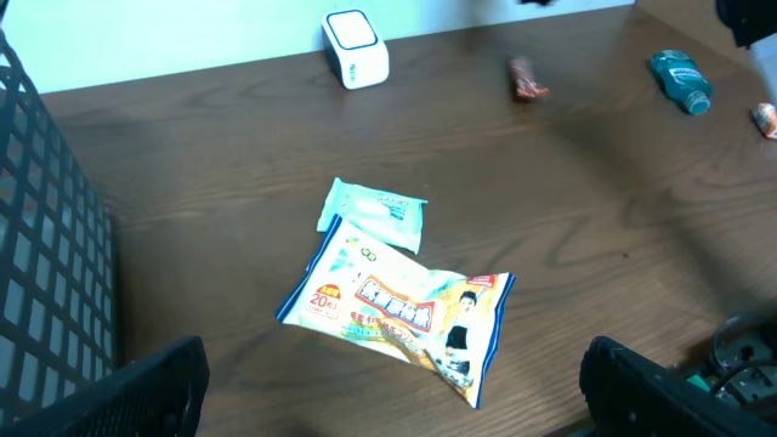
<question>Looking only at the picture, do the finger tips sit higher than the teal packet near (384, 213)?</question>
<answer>No.</answer>
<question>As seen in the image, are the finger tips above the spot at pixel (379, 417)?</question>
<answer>Yes.</answer>
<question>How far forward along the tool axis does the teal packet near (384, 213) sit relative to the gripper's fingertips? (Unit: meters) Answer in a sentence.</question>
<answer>Moving straight along its axis, the tool tip reaches the level of the teal packet near (384, 213) after 0.391 meters.</answer>
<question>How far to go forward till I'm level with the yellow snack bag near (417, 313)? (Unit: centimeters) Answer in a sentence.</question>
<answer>Moving straight along its axis, the tool tip reaches the level of the yellow snack bag near (417, 313) after 25.7 centimeters.</answer>
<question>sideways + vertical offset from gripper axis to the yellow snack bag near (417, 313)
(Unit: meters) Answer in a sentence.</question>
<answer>In gripper coordinates, pointing the fingers straight at the yellow snack bag near (417, 313) calls for a shift of 0.026 meters right and 0.200 meters down.</answer>
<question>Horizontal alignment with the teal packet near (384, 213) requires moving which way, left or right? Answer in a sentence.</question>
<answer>The side of the gripper that the teal packet near (384, 213) is on is the left.</answer>
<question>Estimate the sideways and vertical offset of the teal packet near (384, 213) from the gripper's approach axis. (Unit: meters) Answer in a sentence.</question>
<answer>The alignment correction needed for the teal packet near (384, 213) in the gripper's frame is 0.011 meters left and 0.146 meters down.</answer>
